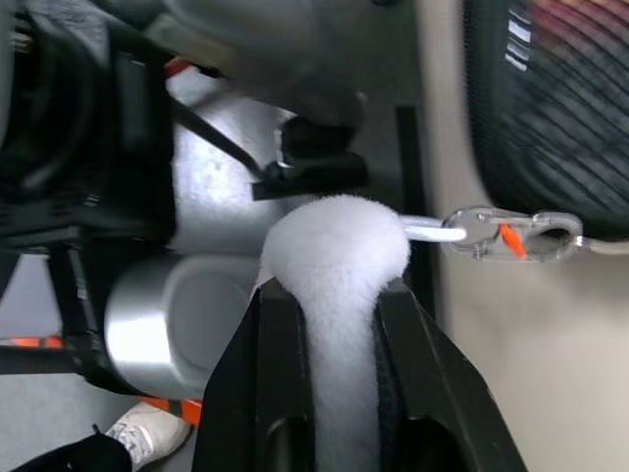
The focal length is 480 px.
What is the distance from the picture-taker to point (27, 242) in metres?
0.254

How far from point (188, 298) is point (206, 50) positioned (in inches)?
7.46

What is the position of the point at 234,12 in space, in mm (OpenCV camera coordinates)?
(-56, -154, 325)

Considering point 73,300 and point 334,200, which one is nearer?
point 334,200

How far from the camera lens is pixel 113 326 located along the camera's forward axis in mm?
248

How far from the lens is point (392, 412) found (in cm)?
6.3

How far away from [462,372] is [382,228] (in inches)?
1.12

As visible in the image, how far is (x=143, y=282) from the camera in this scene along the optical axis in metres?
0.253

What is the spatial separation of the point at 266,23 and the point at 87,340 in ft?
0.849

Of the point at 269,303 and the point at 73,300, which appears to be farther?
the point at 73,300

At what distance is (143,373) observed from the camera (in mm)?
249

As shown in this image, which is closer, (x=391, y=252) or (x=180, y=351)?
(x=391, y=252)

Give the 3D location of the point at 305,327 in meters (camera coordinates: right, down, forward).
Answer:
(-0.002, 0.014, 0.075)

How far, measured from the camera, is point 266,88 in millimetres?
445

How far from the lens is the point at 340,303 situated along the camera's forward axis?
0.248ft

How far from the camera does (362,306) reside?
0.076m

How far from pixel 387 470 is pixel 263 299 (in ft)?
0.101

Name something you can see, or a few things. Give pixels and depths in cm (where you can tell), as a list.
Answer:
- white fluffy pom-pom [334,257]: 8.0 cm
- clip [509,234]
